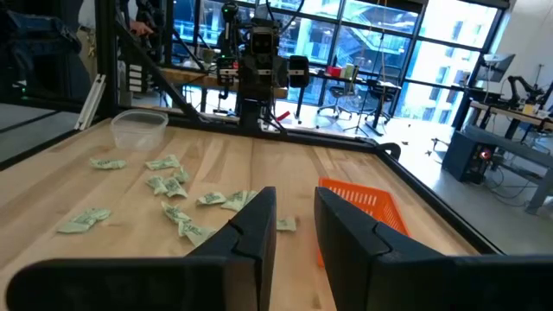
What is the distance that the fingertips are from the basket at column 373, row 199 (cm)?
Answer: 36.2 cm
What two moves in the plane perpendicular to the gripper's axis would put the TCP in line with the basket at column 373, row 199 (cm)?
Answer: 14.2 cm to the right, then 16.5 cm down
